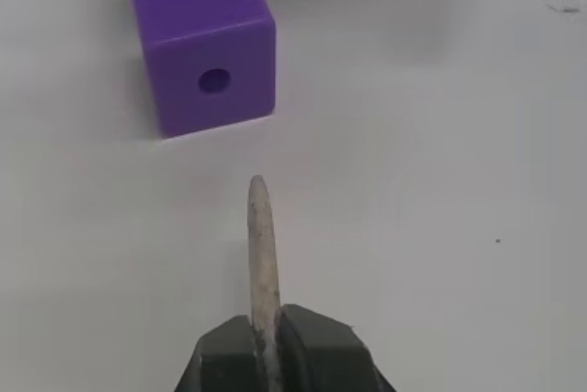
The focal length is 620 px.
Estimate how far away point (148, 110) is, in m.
0.155
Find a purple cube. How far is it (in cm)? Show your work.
Pixel: (206, 25)
Edges: (143, 53), (274, 24)
Apparent span = √((274 - 143)² + (53 - 24)²) = 134 px
Actual span ≈ 2.8 cm
Distance = focal length · actual span / apparent span = 620 · 2.8 / 134 = 13.0 cm
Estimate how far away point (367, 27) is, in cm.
16.4
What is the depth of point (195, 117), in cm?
14.7
